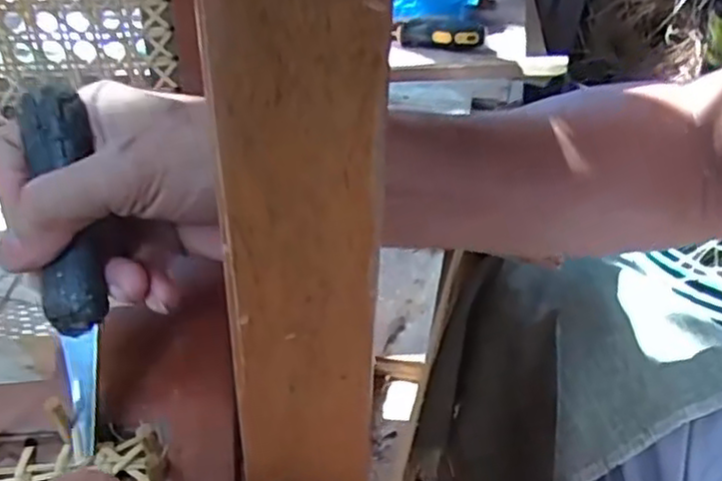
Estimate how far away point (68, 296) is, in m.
0.25
